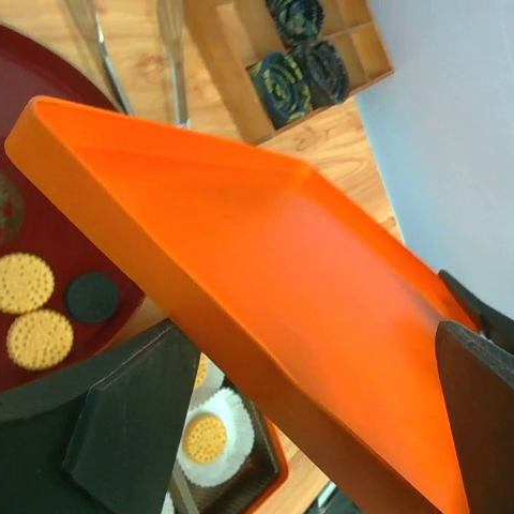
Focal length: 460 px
Q1. A card covers exactly one half of the image, right or left. Which half must it be if the tan cookie at (17, 281) is showing?
A1. right

Q2. Which half of the photo should I crop off to remove the golden cookie at (40, 334), left or right?
A2. left

Q3. Which side of the gripper, from the camera's view, would an incorrect description put the tan cookie at (17, 281) on, left or right?
A3. right

